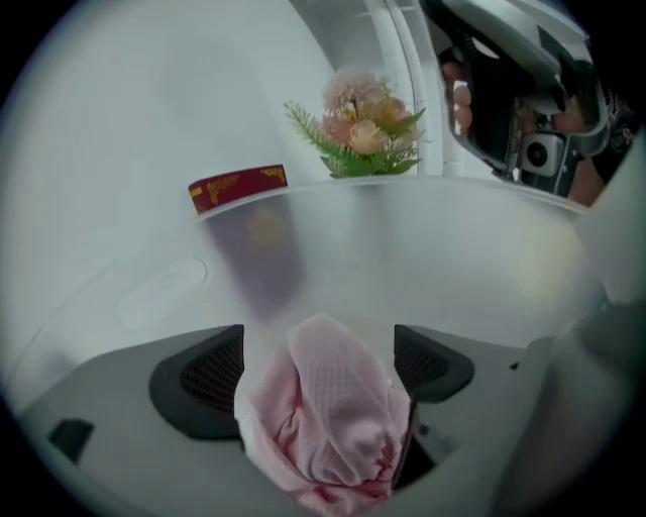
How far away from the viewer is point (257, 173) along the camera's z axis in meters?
0.257

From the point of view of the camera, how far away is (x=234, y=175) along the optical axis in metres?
0.213

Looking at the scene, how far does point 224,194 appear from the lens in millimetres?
204

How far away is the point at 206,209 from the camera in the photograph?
7.23 inches
